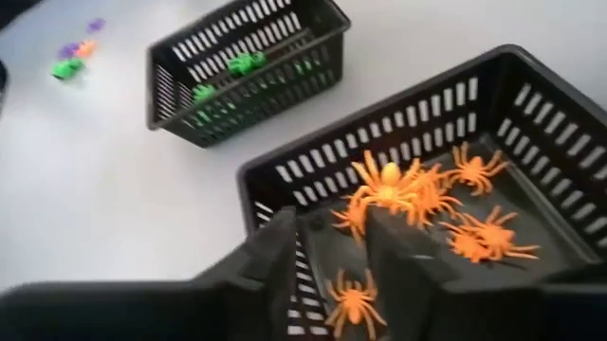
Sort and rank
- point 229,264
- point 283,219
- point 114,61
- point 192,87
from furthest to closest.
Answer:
point 114,61 → point 192,87 → point 283,219 → point 229,264

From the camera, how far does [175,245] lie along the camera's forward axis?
0.726ft

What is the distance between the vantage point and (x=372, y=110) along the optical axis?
164mm

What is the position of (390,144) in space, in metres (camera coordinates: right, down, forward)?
(0.051, -0.014, 0.178)

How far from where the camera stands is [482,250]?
0.494 feet

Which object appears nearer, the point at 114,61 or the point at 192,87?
the point at 192,87

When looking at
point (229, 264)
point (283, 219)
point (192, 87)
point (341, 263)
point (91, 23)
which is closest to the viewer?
point (229, 264)

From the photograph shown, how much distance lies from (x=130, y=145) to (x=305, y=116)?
0.18 m

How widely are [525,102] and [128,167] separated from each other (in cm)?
30.4

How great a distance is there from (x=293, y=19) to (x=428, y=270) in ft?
0.89

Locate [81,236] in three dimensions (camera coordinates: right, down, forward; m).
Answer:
(-0.187, 0.057, 0.258)

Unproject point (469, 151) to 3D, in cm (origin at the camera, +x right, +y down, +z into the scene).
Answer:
(10.1, -1.1, 18.5)

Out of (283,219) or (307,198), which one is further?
(307,198)

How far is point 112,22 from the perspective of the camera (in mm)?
466

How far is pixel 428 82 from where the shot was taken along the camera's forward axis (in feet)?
0.52

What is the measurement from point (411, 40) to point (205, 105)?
169 millimetres

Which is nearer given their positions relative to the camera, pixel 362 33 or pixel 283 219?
pixel 283 219

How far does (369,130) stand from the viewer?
17.0 centimetres

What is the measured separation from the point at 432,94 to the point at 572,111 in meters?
0.06

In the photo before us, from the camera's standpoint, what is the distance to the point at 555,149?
15.2cm

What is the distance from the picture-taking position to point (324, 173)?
182mm

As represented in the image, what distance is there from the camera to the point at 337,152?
0.17 metres

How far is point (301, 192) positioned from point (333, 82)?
100 millimetres
